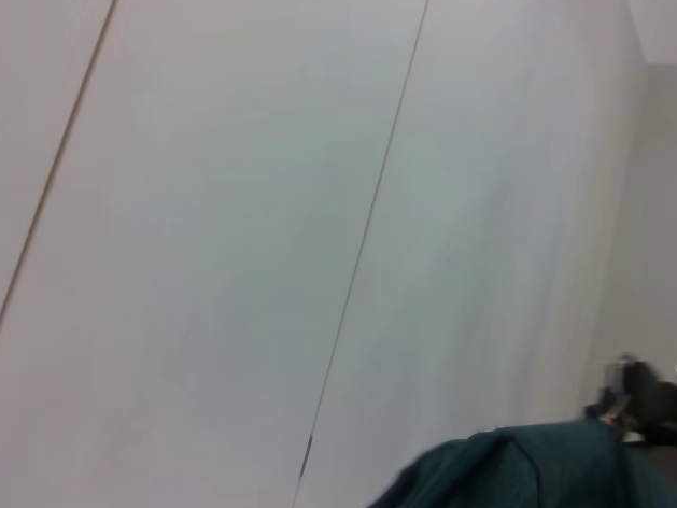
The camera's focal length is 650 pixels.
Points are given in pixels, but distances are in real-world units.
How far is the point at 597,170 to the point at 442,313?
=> 73.8 centimeters
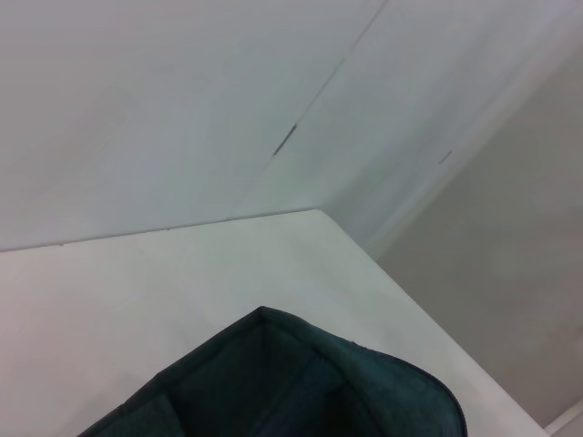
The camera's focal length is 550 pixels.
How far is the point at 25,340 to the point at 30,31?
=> 20.3 centimeters
